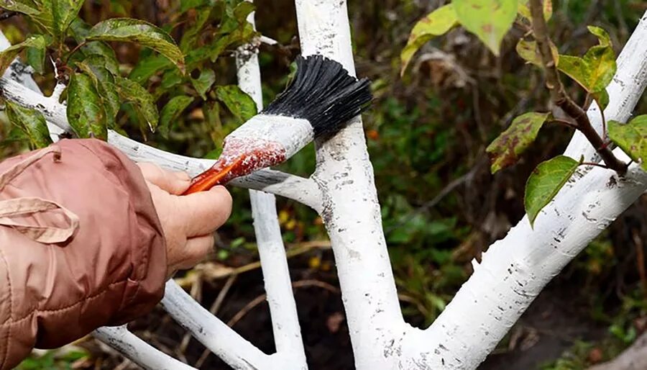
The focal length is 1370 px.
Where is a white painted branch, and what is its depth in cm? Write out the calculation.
Position in the image: (270, 237)
Opposite edges: (247, 18), (290, 366)
Span in the image = √((290 - 247)² + (366 - 18)²) = 351 px
Actual span ≈ 31.8 cm
Depth = focal length × actual span / span in the image = 1370 × 31.8 / 351 = 124.1 cm
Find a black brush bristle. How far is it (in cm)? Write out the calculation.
Position in the image: (321, 96)
Opposite edges: (262, 111), (372, 94)
Span in the image = √((372 - 262)² + (111 - 94)²) = 111 px
Actual span ≈ 9.2 cm
Depth = focal length × actual span / span in the image = 1370 × 9.2 / 111 = 113.5 cm
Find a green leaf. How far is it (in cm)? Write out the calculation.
Position in the image: (138, 37)
Opposite edges: (96, 24), (183, 55)
Span in the image = √((183 - 96)² + (55 - 24)²) = 92 px
Actual span ≈ 7.2 cm
Depth = focal length × actual span / span in the image = 1370 × 7.2 / 92 = 107.2 cm
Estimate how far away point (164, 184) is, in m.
1.043
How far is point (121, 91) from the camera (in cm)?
113.1
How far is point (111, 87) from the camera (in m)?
1.121
